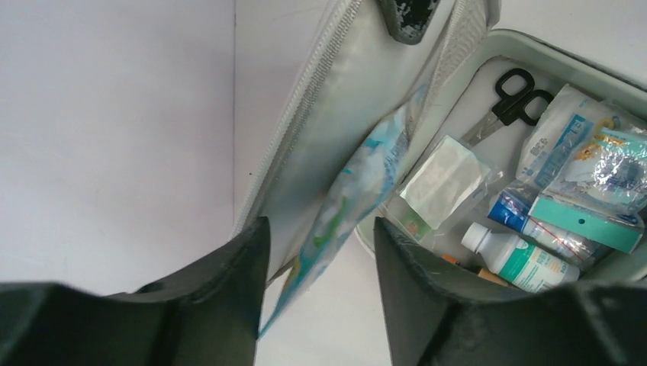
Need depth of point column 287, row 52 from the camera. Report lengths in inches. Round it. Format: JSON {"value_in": 20}
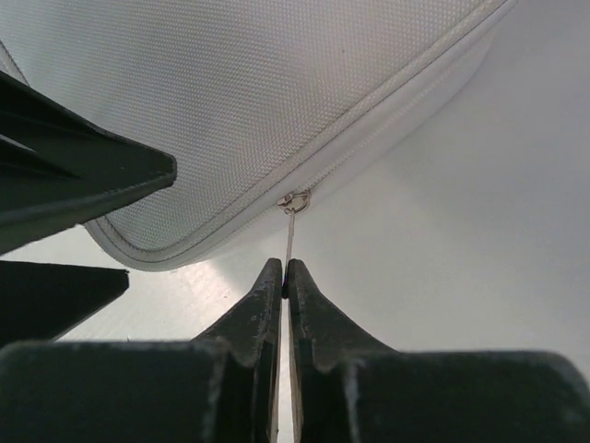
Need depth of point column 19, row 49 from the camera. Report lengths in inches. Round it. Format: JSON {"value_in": 8}
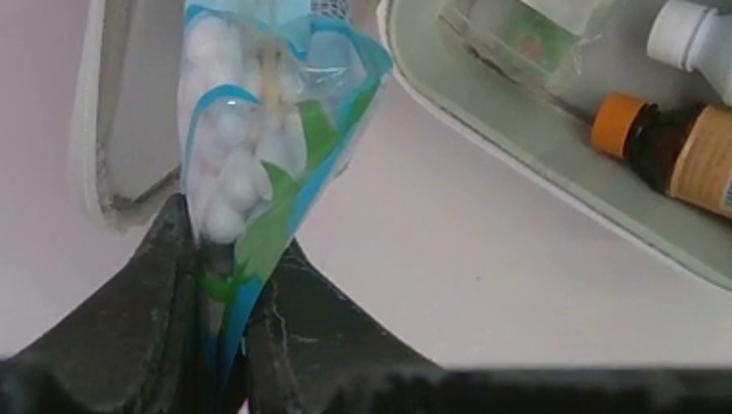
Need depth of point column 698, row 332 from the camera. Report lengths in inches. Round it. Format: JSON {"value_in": 18}
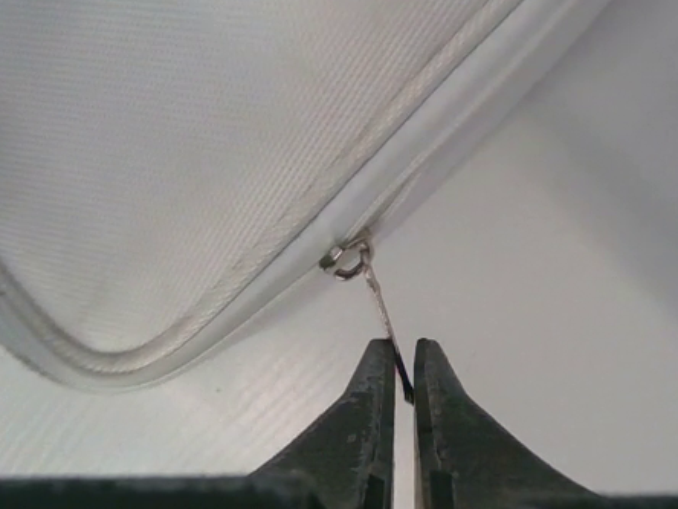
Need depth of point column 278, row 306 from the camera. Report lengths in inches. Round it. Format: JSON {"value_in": 10}
